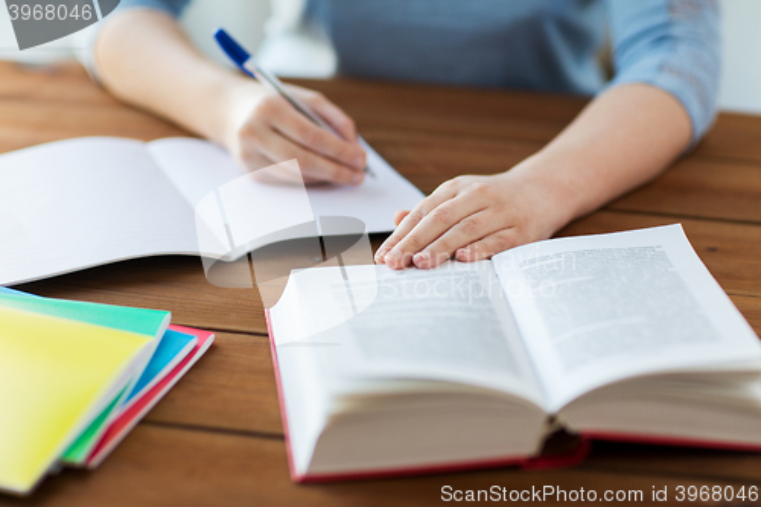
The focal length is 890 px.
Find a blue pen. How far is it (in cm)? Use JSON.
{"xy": [268, 79], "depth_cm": 62.8}
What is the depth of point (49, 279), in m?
0.523
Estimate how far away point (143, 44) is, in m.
0.738
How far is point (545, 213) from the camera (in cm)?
55.5
